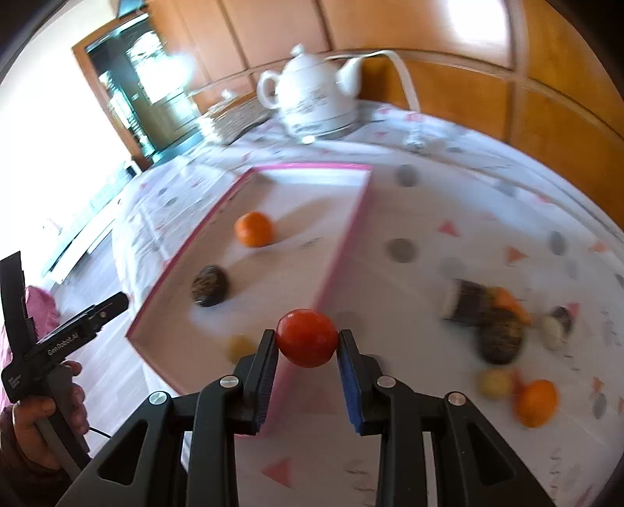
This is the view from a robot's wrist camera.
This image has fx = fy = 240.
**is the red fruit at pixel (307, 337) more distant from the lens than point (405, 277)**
No

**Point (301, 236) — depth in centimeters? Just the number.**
26.1

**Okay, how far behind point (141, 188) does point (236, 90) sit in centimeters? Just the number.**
16.8

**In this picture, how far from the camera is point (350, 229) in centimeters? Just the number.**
21.9

